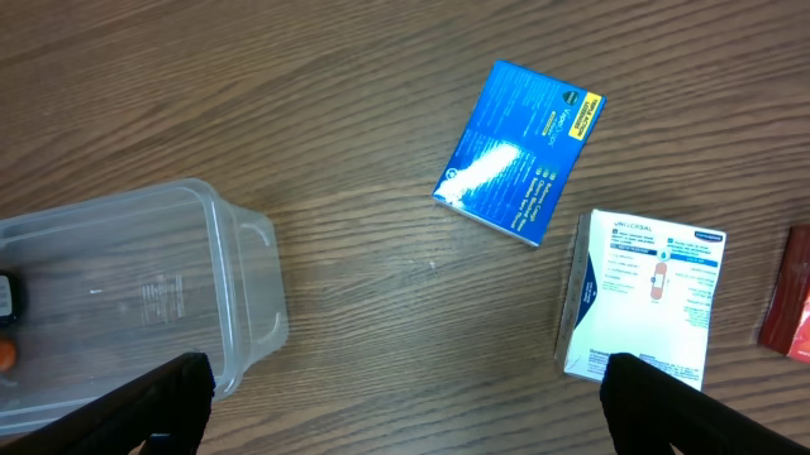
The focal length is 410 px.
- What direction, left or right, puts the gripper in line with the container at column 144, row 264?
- Left.
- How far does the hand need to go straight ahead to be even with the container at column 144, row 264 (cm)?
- 23.7 cm.
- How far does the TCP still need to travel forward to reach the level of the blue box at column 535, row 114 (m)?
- 0.221 m.
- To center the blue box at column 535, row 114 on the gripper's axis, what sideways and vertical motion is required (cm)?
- Right: 9.2 cm and up: 2.3 cm.
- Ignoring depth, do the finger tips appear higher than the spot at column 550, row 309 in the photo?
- No.
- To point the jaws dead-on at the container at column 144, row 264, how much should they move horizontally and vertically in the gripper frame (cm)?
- Left: 22.6 cm and down: 10.8 cm.
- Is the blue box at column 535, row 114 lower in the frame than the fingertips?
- No.
